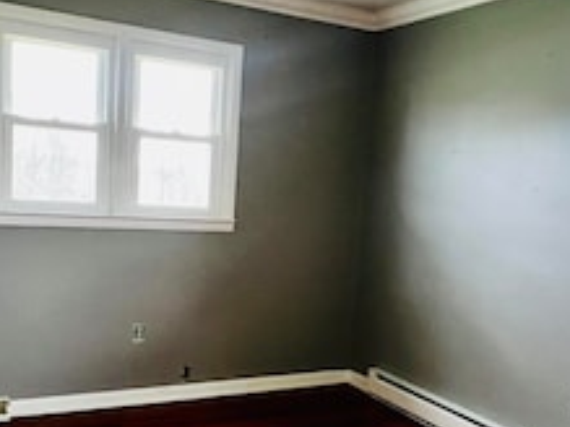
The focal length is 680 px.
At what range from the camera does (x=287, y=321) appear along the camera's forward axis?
429cm

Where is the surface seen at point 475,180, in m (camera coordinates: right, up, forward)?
(1.02, 0.16, 3.66)

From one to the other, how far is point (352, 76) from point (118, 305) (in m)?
2.03

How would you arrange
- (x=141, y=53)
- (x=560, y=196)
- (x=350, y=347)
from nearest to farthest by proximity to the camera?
1. (x=560, y=196)
2. (x=141, y=53)
3. (x=350, y=347)

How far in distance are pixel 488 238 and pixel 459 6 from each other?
1.28 m

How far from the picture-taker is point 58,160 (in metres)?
3.58

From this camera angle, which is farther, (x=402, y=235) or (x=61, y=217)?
(x=402, y=235)

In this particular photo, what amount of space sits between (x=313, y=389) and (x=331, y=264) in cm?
83

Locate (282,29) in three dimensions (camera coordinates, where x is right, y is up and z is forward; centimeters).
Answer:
(-1, 107, 413)

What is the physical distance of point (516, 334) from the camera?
3.35 meters

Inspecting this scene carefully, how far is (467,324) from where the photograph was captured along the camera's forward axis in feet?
12.0

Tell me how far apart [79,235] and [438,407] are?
2.19 meters

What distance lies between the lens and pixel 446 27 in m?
3.90

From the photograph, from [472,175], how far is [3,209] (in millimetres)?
2450

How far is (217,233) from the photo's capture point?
4014 millimetres

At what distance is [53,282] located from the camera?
3.59 meters

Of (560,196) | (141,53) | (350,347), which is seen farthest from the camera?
(350,347)

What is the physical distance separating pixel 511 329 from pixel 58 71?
8.76 ft

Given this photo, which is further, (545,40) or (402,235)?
(402,235)

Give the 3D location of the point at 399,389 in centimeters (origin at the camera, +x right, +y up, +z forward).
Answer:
(70, -108, 405)

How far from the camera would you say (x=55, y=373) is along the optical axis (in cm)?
361

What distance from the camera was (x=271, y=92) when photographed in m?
4.13

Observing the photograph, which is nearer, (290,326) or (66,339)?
(66,339)
